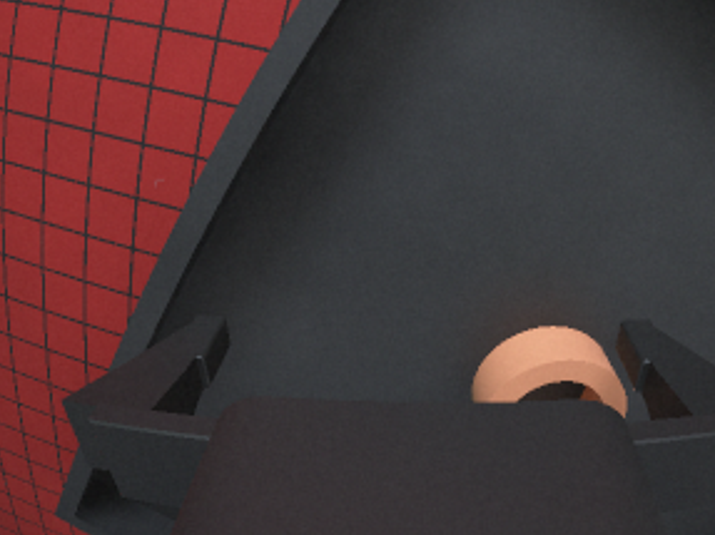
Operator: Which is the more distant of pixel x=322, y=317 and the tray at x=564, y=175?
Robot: Pixel x=322, y=317.
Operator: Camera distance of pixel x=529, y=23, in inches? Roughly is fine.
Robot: 5 inches.
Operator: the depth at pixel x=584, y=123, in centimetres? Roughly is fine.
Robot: 15 centimetres.
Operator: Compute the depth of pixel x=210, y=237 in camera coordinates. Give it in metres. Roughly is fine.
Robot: 0.17 metres.
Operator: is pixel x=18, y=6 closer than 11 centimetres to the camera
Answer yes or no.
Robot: No.
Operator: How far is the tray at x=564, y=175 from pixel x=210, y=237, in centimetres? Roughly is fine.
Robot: 10 centimetres.
